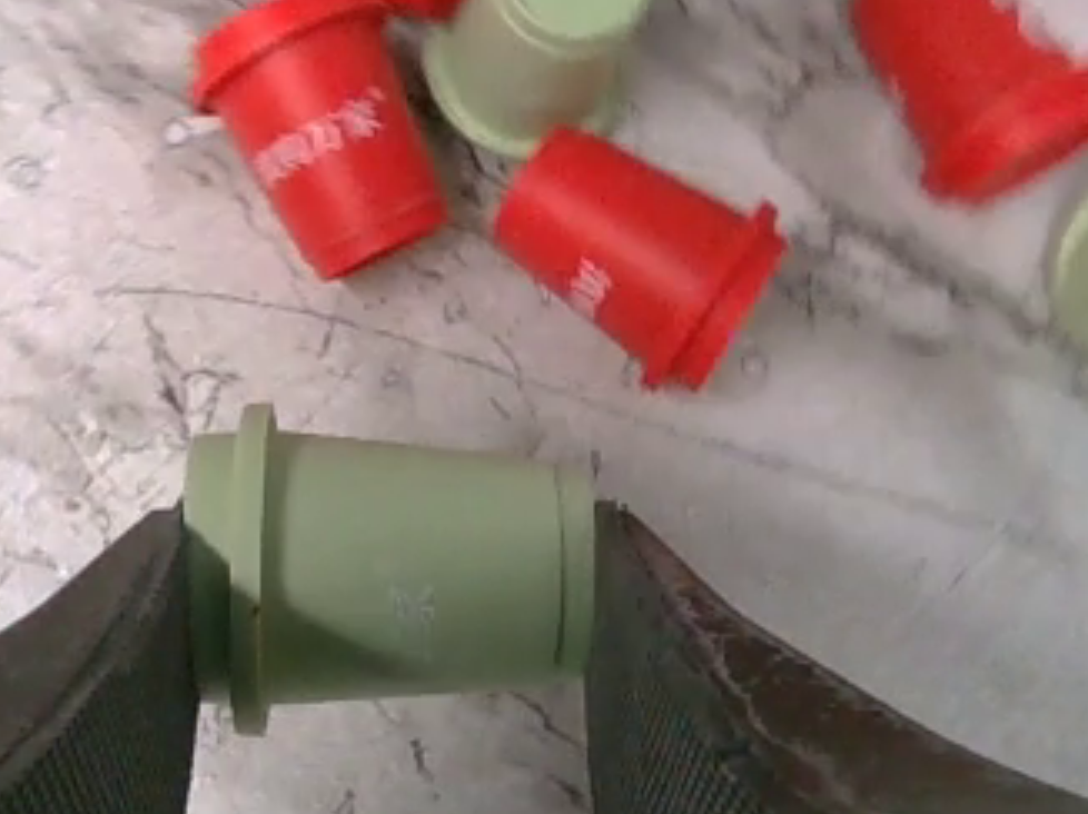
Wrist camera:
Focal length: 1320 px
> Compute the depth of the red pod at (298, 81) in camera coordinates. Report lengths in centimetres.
Approx. 20.6 cm.
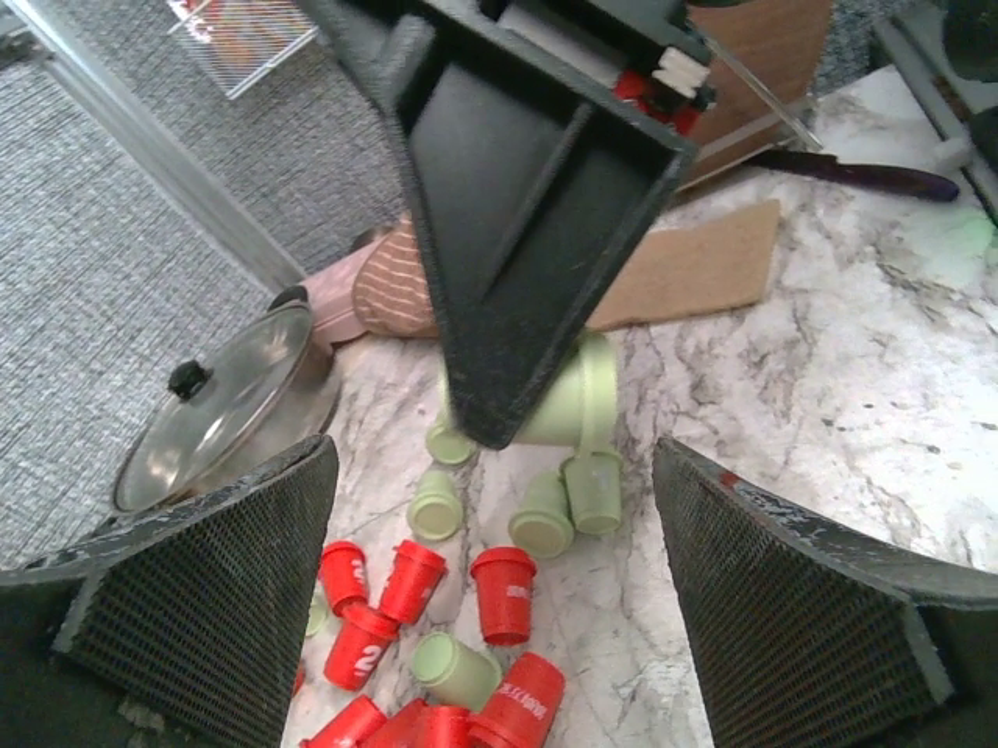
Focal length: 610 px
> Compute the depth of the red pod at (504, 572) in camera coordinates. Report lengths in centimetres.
Approx. 31.9 cm.
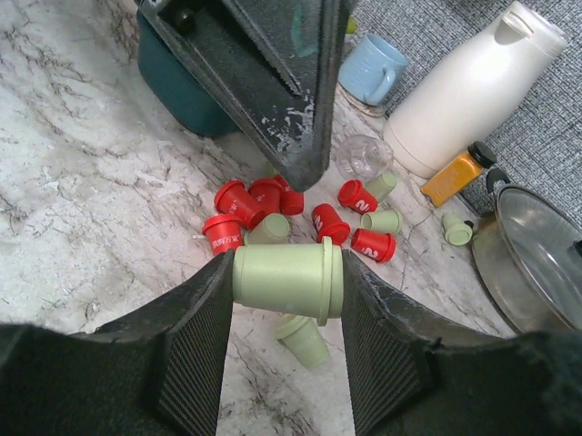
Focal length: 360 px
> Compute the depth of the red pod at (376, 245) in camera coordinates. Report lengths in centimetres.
Approx. 40.0 cm.
